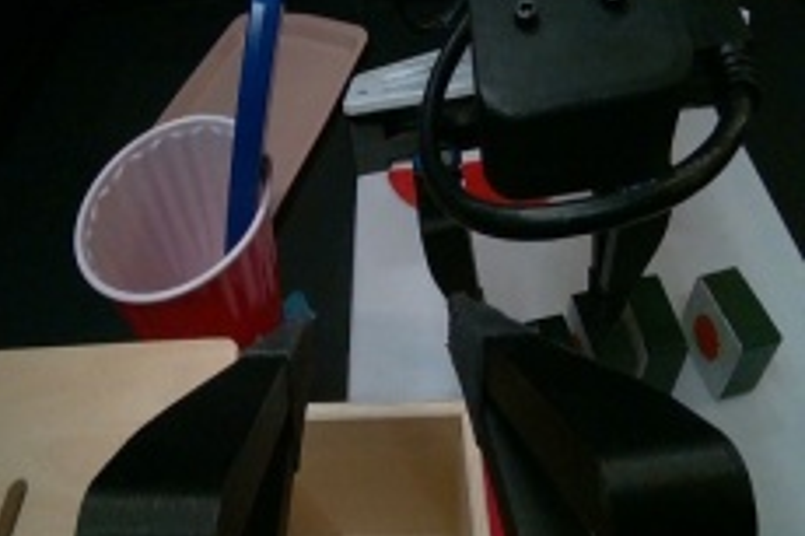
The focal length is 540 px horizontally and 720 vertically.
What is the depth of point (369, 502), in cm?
23.2
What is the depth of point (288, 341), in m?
0.12
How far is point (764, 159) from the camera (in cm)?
34.9
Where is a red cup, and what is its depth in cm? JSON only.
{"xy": [148, 232], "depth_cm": 29.0}
